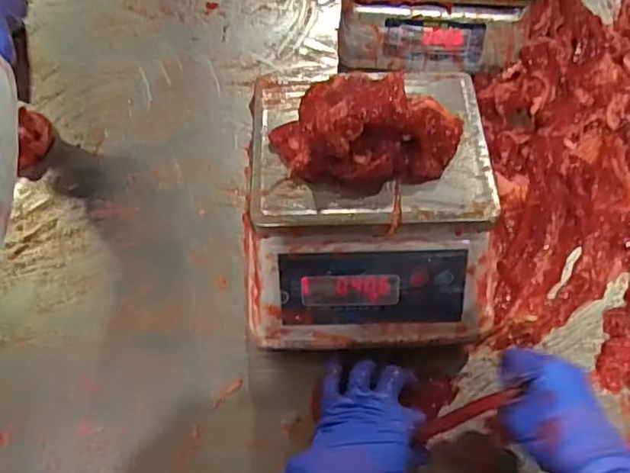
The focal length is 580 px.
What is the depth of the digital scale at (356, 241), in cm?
56.1
